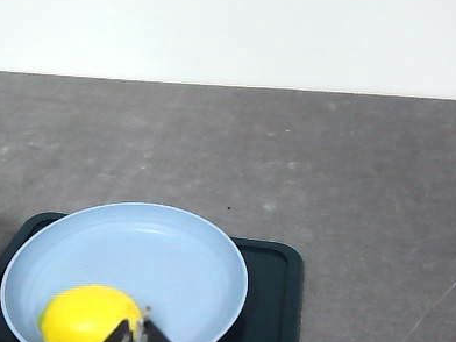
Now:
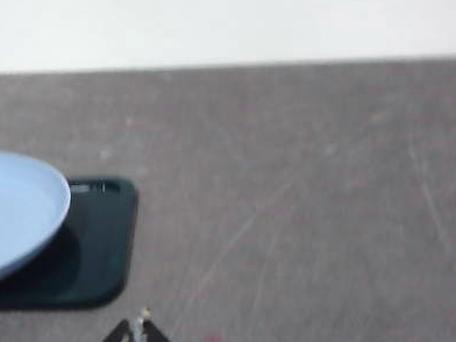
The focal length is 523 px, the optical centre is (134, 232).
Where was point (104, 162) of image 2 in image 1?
[268, 218]
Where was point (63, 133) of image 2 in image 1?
[226, 172]
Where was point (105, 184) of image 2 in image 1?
[272, 251]
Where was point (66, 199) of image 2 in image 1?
[244, 281]
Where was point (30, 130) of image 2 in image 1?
[195, 165]
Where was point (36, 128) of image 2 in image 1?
[200, 162]
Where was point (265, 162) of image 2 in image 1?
[437, 244]
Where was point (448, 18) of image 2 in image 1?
out of view
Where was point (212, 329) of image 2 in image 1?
out of view
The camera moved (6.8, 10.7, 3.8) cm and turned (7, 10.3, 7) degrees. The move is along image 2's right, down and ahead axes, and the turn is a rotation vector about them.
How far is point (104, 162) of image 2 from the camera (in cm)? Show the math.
Match in image 1: (268, 218)
Lens distortion: small
With the camera's turn undone = (268, 218) rotated by (-7, -10.3, -7) degrees = (173, 271)
Shift in y = 271 - 162 = 109 px
Pixels from centre = 271 - 232 = 39 px
Depth = (focal length * move down - pixels from centre * move ahead) / shift = (523 * 10.7 - 39 * 3.8) / 109 = (5596.1 - 148.2) / 109 = 5447.9 / 109 = 50.0 cm
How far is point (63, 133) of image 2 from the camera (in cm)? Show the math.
Match in image 1: (226, 172)
Lens distortion: small
With the camera's turn undone = (226, 172) rotated by (-7, -10.3, -7) degrees = (127, 232)
Shift in y = 232 - 133 = 99 px
Pixels from centre = 232 - 232 = 0 px
Depth = (focal length * move down - pixels from centre * move ahead) / shift = (523 * 10.7 - 0 * 3.8) / 99 = (5596.1 - 0) / 99 = 5596.1 / 99 = 56.5 cm
